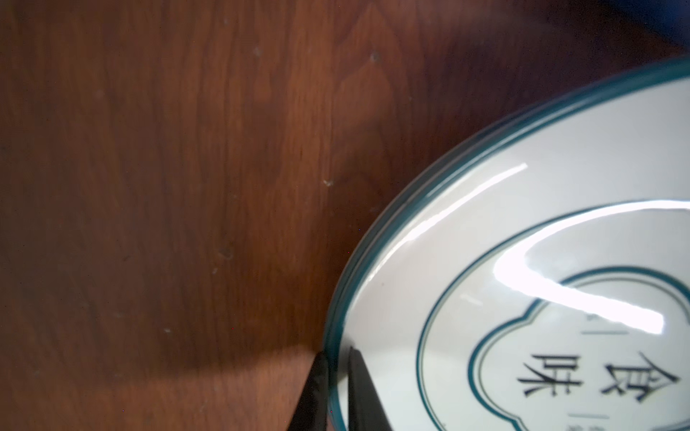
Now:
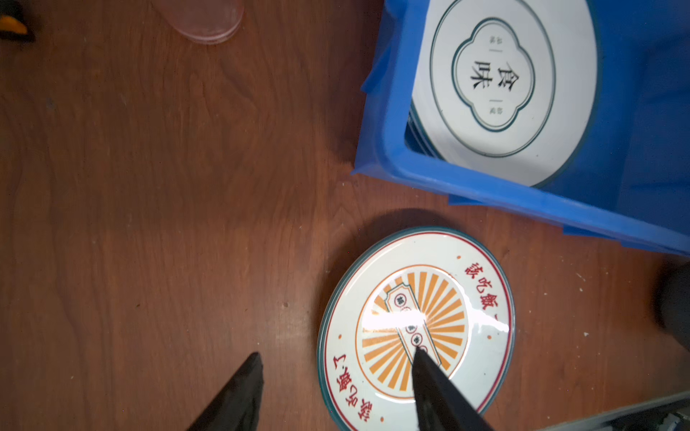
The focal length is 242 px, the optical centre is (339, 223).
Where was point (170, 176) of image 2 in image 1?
out of view
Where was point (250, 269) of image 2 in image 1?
[116, 158]
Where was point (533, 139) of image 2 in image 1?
out of view
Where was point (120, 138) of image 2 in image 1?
out of view
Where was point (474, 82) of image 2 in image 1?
moved
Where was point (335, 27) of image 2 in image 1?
out of view
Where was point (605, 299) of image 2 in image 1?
out of view
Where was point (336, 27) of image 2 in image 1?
out of view
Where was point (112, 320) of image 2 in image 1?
out of view
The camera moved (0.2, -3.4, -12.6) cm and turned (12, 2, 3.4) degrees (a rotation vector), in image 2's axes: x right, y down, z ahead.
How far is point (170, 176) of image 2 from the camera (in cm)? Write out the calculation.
Same point in image 1: out of view, so can't triangulate
Estimated depth ≈ 18.2 cm
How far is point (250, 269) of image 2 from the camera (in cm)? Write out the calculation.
Same point in image 1: (116, 158)
Lens distortion: small
Corrected for the turn = (116, 158) rotated by (-12, -2, -3.4) degrees = (105, 222)
Parallax in x = 105 - 250 = -145 px
Pixels from centre = 105 - 339 = -234 px
Depth = (focal length · move right - pixels from centre · move ahead) / parallax = (242 · 0.2 - (-234) · (-12.6)) / (-145) = (48.4 - 2948.4) / (-145) = -2900 / (-145) = 20.0 cm
